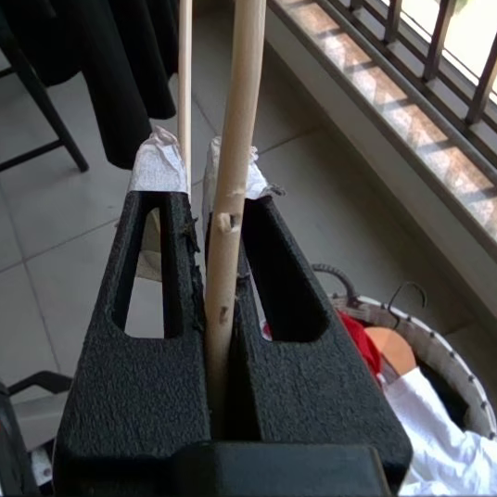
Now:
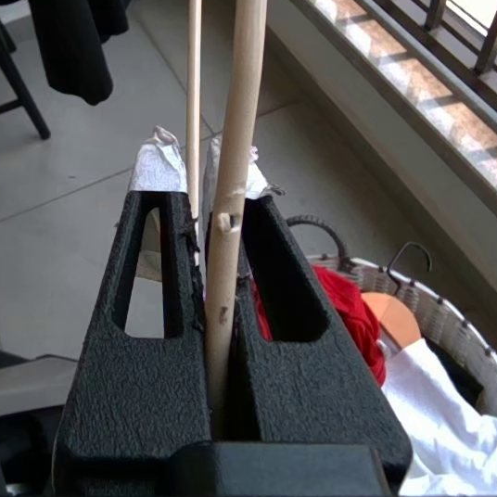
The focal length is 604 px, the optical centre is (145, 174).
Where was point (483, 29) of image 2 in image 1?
[475, 78]
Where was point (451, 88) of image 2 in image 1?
[446, 133]
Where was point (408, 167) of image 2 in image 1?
[411, 199]
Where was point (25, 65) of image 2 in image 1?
[61, 99]
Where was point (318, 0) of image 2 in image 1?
[328, 47]
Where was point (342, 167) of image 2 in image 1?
[354, 193]
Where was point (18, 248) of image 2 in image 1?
[66, 275]
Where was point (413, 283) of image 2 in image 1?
[409, 318]
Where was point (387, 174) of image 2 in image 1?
[393, 202]
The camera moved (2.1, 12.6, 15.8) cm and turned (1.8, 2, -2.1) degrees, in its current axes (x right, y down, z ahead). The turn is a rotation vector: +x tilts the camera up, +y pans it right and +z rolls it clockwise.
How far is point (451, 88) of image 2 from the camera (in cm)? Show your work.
Match in image 1: (446, 133)
Lens distortion: small
Without the rotation = (446, 133) rotated by (-1.8, -2, 2.1) degrees = (421, 163)
Disparity in y = 163 - 88 = 75 px
Pixels from centre = 163 - 174 = -11 px
Depth = (focal length · move down - pixels from centre · move ahead) / disparity = (604 · 12.6 - (-11) · 15.8) / 75 = (7610.4 - (-173.8)) / 75 = 7784.2 / 75 = 103.8 cm
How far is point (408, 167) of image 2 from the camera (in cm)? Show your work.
Match in image 1: (411, 199)
Lens distortion: small
Without the rotation = (411, 199) rotated by (-1.8, -2, 2.1) degrees = (385, 227)
Disparity in y = 227 - 167 = 60 px
Pixels from centre = 227 - 174 = 53 px
Depth = (focal length · move down - pixels from centre · move ahead) / disparity = (604 · 12.6 - 53 · 15.8) / 60 = (7610.4 - 837.4) / 60 = 6773 / 60 = 112.9 cm
